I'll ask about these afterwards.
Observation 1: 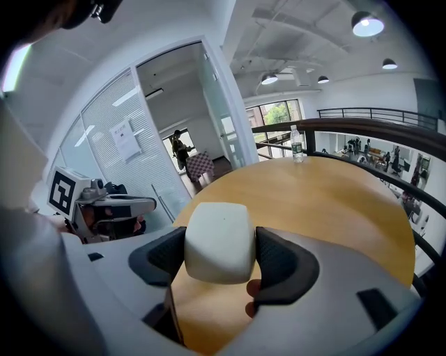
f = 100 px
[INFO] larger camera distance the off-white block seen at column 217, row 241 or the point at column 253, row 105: the point at column 253, row 105
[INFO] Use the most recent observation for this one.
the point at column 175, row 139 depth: 281.7 cm
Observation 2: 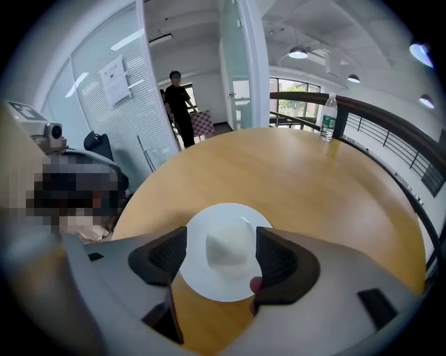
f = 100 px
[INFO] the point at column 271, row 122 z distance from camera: 388.9 cm
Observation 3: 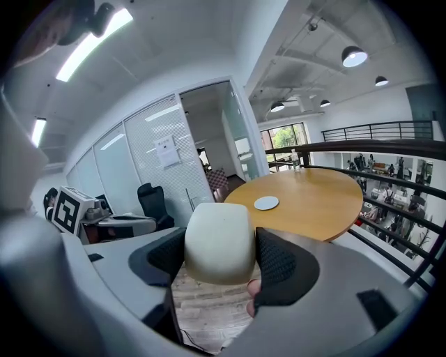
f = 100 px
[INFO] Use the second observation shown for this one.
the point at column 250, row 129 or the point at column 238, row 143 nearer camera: the point at column 238, row 143
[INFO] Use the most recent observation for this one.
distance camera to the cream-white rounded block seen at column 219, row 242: 7.0 cm
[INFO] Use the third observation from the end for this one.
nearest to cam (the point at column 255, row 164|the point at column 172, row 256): the point at column 172, row 256
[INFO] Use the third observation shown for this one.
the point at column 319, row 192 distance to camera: 49.3 cm
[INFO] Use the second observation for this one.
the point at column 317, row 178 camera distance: 21.8 cm
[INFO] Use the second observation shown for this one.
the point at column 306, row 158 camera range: 29.1 cm
